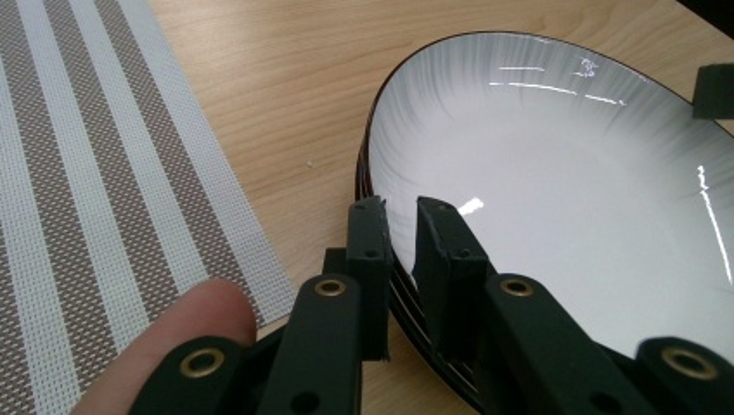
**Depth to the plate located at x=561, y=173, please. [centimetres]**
The distance from the camera to the plate located at x=561, y=173 is 19.1 centimetres.

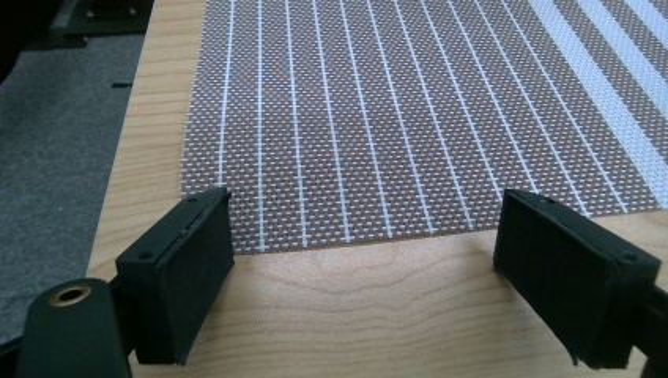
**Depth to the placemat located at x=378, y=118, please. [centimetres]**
The distance from the camera to the placemat located at x=378, y=118 is 12.7 centimetres.

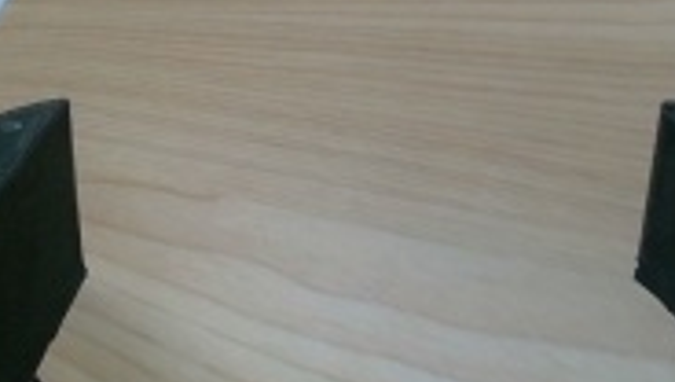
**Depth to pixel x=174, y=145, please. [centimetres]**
The distance from the camera to pixel x=174, y=145 is 24.3 centimetres.

